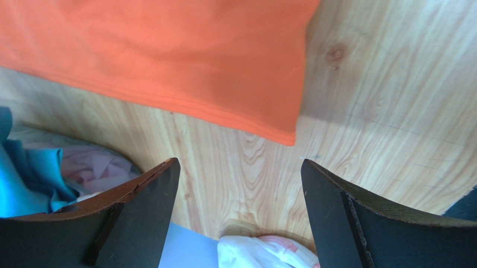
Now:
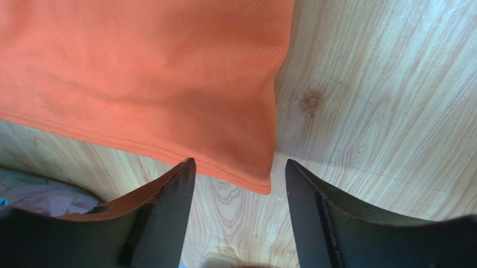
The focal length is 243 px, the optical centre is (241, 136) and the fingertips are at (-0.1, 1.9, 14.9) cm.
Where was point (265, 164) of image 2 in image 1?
[291, 116]
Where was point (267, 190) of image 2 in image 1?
[292, 141]
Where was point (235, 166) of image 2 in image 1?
[265, 118]
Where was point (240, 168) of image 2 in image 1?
[269, 121]
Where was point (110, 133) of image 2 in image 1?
[152, 90]
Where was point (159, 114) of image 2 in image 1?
[199, 69]
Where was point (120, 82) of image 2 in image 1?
[169, 38]
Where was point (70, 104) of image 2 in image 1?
[120, 63]
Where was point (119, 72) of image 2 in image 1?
[169, 28]
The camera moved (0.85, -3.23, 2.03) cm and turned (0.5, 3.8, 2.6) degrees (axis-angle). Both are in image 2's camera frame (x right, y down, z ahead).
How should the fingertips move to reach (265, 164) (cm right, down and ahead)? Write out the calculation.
In image 1: (291, 116)
Lens distortion: small
Without the rotation = (291, 116) rotated by (-0.5, -3.8, -2.6) degrees = (273, 116)
Disparity in y = 116 - 164 = -48 px
Pixels from centre = 116 - 136 = -20 px
Depth = (focal length · move down - pixels from centre · move ahead) / disparity = (243 · (-3.23) - (-20) · 2.03) / (-48) = (-784.89 - (-40.6)) / (-48) = -744.29 / (-48) = 15.5 cm
Right of the camera = (x - centre x) · depth / focal length = (265 - 241) · 15.5 / 243 = 1.5 cm
Down from the camera = (y - centre y) · depth / focal length = (164 - 136) · 15.5 / 243 = 1.8 cm
From the fingertips = (right, down, depth) - fingertips = (1.5, 1.8, 15.5) - (-0.1, 1.9, 14.9) = (1.6, -0.1, 0.6) cm
Between the fingers? yes
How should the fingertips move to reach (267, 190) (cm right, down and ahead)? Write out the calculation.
In image 1: (292, 141)
Lens distortion: small
Without the rotation = (292, 141) rotated by (-0.5, -3.8, -2.6) degrees = (276, 141)
Disparity in y = 141 - 190 = -49 px
Pixels from centre = 141 - 136 = 5 px
Depth = (focal length · move down - pixels from centre · move ahead) / disparity = (243 · (-3.23) - 5 · 2.03) / (-49) = (-784.89 - 10.15) / (-49) = -795.04 / (-49) = 16.2 cm
Right of the camera = (x - centre x) · depth / focal length = (267 - 241) · 16.2 / 243 = 1.7 cm
Down from the camera = (y - centre y) · depth / focal length = (190 - 136) · 16.2 / 243 = 3.6 cm
From the fingertips = (right, down, depth) - fingertips = (1.7, 3.6, 16.2) - (-0.1, 1.9, 14.9) = (1.8, 1.7, 1.3) cm
Between the fingers? no
